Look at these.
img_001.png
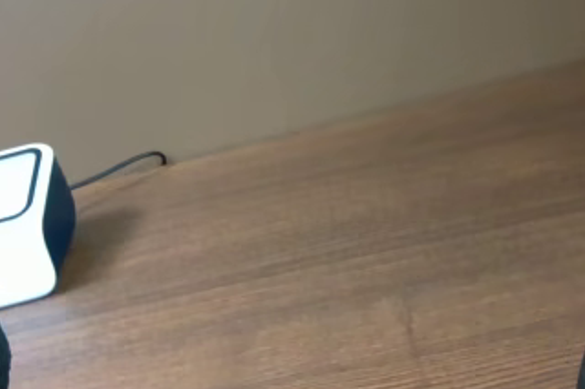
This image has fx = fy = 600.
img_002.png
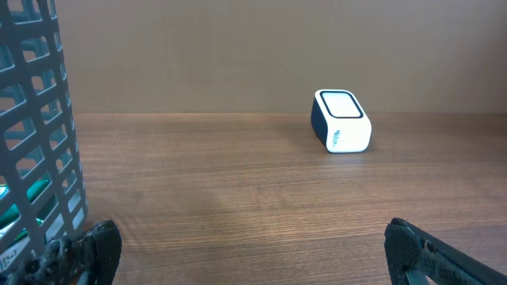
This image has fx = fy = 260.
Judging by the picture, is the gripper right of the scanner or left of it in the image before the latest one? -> right
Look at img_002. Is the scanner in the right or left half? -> right
